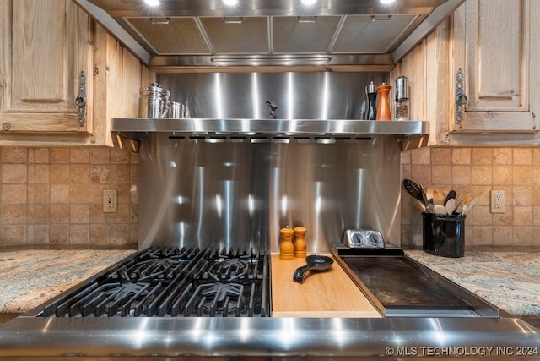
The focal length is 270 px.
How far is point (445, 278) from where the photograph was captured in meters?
0.89

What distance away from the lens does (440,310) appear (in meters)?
0.73

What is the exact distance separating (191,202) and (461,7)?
132 centimetres

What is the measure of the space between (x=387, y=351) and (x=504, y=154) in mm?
1232

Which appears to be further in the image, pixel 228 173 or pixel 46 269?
pixel 228 173

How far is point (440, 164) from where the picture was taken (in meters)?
1.33

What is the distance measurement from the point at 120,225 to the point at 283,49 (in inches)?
45.2

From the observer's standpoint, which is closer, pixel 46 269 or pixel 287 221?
pixel 46 269

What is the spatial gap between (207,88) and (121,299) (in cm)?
98

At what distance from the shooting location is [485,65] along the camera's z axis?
3.16ft

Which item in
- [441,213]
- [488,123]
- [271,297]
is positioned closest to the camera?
[271,297]

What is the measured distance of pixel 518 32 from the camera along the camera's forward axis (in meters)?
0.97

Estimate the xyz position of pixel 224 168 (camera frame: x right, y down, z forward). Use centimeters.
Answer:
(-22, -6, 129)

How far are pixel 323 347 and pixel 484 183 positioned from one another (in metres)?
1.23

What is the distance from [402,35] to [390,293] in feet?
3.19

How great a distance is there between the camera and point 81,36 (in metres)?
0.97

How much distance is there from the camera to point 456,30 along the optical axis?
96 cm

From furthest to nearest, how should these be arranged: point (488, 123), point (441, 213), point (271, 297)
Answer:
point (441, 213) → point (488, 123) → point (271, 297)

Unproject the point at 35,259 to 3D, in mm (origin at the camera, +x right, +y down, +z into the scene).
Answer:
(-941, 317, 1077)

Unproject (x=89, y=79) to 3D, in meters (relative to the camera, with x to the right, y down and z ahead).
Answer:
(-0.65, -0.37, 0.98)

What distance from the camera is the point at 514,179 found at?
133 cm

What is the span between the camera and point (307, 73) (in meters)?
1.32

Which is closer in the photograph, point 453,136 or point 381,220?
point 453,136
